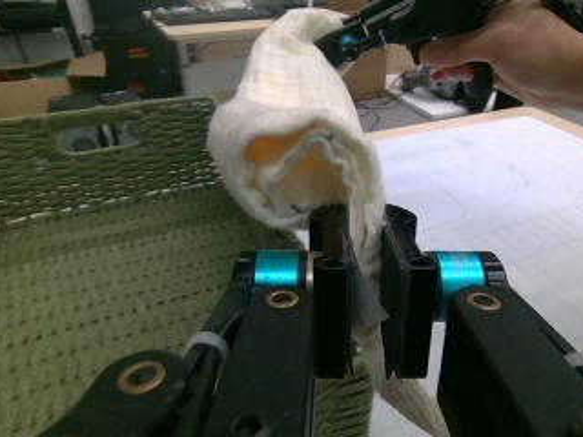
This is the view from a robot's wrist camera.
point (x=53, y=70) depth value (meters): 2.430
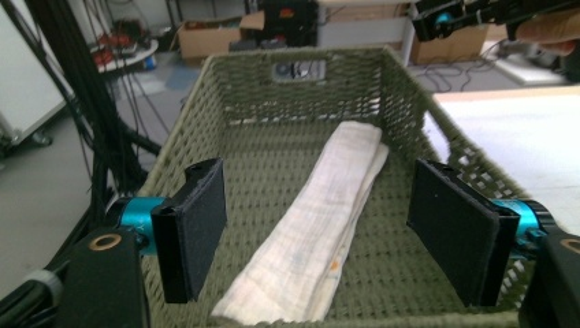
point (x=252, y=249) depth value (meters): 0.303
